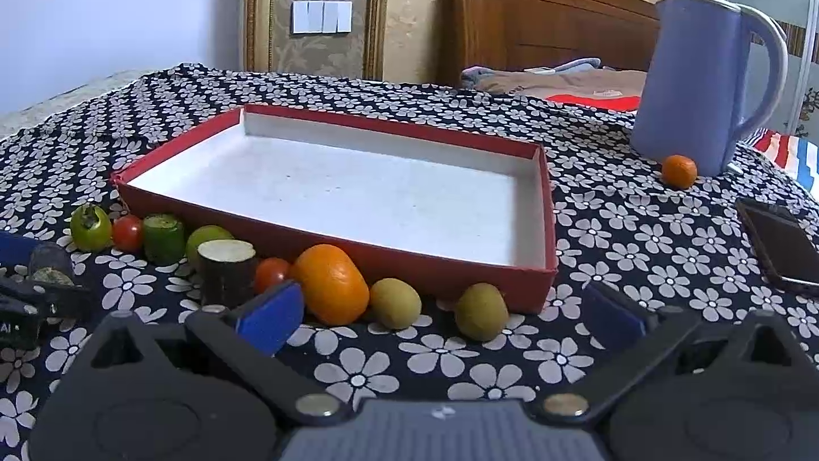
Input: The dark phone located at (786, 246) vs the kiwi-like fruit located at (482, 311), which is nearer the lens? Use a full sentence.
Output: Of the dark phone located at (786, 246) and the kiwi-like fruit located at (482, 311), the one in front from the camera's view is the kiwi-like fruit.
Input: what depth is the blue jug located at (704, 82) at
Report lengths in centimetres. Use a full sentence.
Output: From where the picture was taken, the blue jug located at (704, 82) is about 45.1 cm away.
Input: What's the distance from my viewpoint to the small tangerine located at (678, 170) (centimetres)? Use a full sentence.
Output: The camera is separated from the small tangerine located at (678, 170) by 42.3 cm.
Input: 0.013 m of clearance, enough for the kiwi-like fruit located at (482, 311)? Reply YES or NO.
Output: NO.
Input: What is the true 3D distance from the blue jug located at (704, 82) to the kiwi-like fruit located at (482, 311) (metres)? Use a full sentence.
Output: The distance separating the blue jug located at (704, 82) and the kiwi-like fruit located at (482, 311) is roughly 0.438 m.
